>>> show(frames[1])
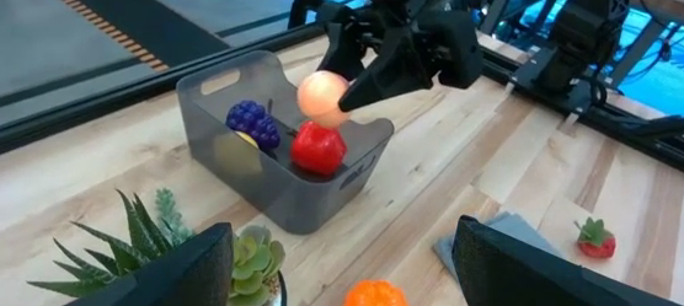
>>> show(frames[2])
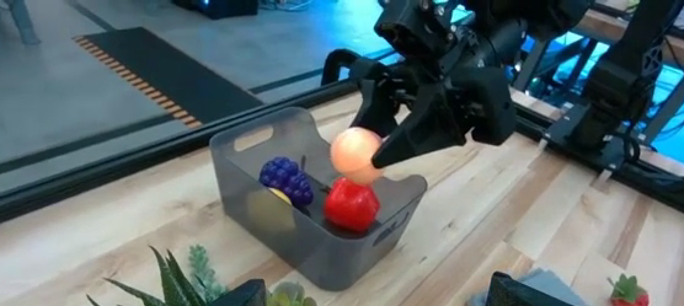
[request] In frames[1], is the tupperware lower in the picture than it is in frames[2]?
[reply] no
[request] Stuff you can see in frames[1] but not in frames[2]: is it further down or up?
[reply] down
